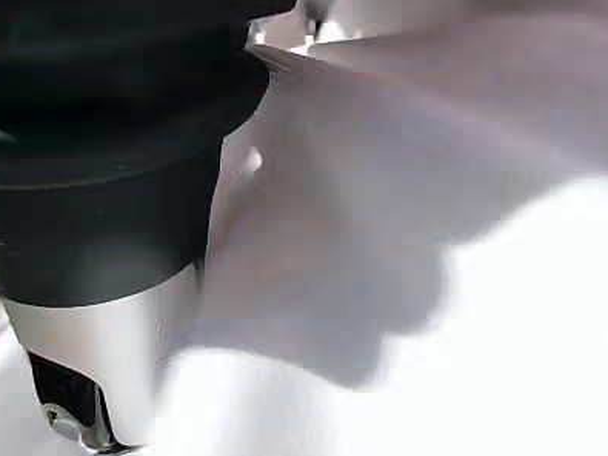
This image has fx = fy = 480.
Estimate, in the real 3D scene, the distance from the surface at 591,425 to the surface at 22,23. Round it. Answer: Around 9 cm
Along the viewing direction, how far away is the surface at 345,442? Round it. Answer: Around 8 cm
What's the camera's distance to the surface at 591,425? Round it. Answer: Around 7 cm
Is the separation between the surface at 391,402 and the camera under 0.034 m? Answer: Nope
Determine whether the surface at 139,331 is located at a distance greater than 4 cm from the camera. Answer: Yep
